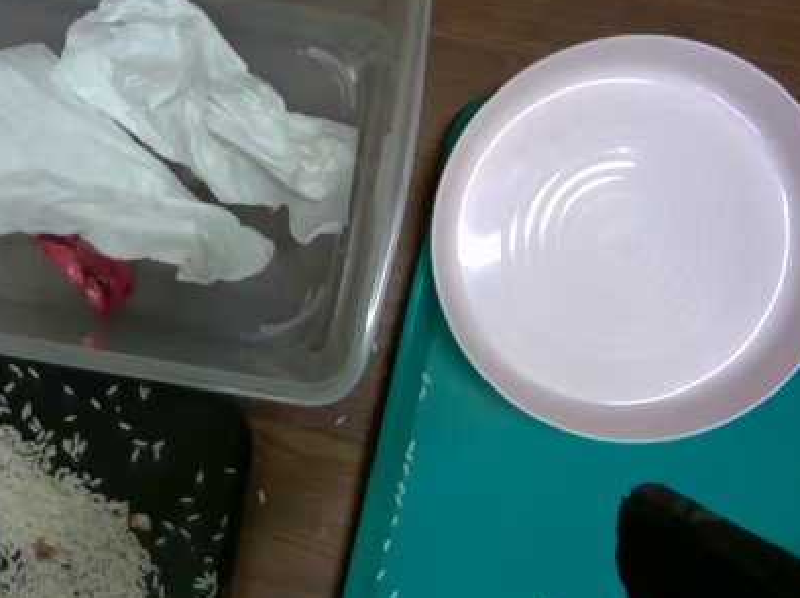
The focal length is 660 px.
Input: To center the gripper on the teal tray @ (497, 552), go left or right? Tell me briefly.
Output: From what I can see, right.
Input: To center the gripper on the white bowl @ (642, 214), go left or right? Tell me briefly.
Output: From what I can see, right.
Input: Looking down the gripper's axis, how far ahead of the tips is the teal tray @ (497, 552)? Tell me briefly.
Output: Close to 6.3 inches.
Input: Seen from my wrist camera, is the teal tray @ (497, 552) above or below my line, and how far? Answer in a sentence.
Output: It's 7.5 inches down.
Input: How far ahead, along the approach direction, is the white bowl @ (642, 214) from the gripper fingers? Tell me briefly.
Output: 9.1 inches ahead.
